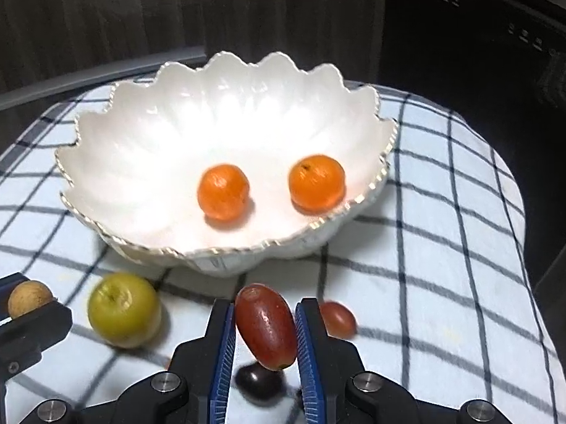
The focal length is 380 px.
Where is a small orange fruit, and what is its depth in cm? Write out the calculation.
Location: (315, 176)
Edges: (288, 183), (345, 183)
Size in pixels = 345 − 288 = 57 px
Physical size ≈ 4.4 cm
Depth = focal length × physical size / size in pixels = 380 × 4.4 / 57 = 29.3 cm
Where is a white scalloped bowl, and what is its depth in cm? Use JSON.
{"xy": [133, 168], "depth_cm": 35.1}
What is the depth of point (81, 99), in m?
0.485
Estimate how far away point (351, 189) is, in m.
0.296
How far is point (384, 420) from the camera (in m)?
0.064
